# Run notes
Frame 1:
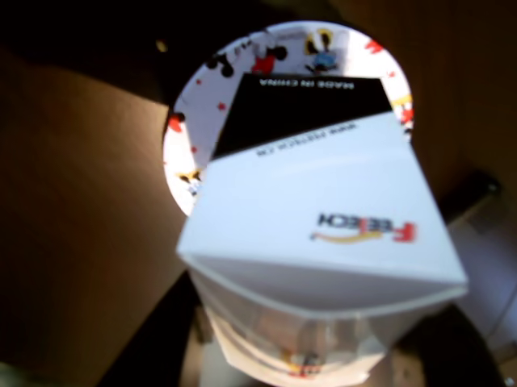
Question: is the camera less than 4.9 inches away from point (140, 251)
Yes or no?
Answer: No

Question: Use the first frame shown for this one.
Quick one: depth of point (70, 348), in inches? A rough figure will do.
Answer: 9

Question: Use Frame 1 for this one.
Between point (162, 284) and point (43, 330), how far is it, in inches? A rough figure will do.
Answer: 7

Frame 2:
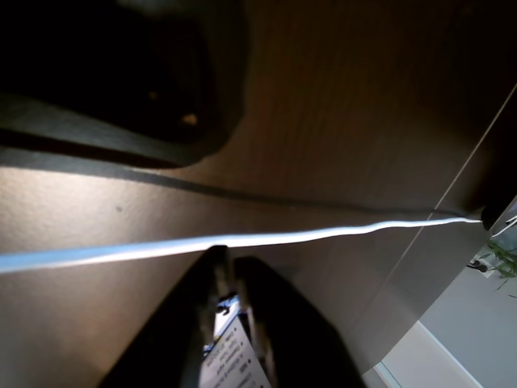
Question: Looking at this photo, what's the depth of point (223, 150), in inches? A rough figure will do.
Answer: 4

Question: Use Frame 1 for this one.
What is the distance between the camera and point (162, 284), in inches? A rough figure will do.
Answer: 8

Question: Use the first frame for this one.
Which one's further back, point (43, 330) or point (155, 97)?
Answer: point (43, 330)

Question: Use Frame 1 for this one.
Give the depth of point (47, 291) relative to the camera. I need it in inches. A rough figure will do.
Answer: 8

